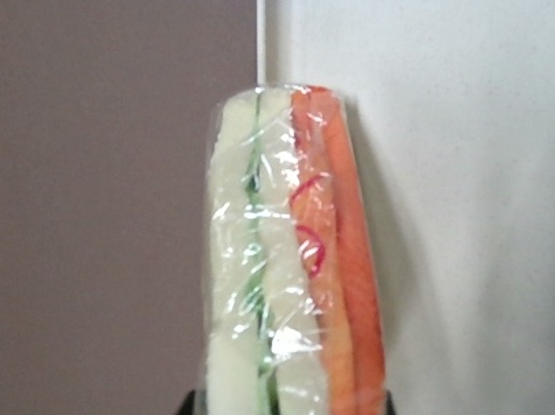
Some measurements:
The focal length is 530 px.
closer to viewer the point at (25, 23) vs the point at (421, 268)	The point at (421, 268).
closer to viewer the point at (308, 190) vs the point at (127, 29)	The point at (308, 190).
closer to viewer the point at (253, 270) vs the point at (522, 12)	The point at (253, 270).
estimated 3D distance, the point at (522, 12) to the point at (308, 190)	10 cm.
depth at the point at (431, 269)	20 cm.
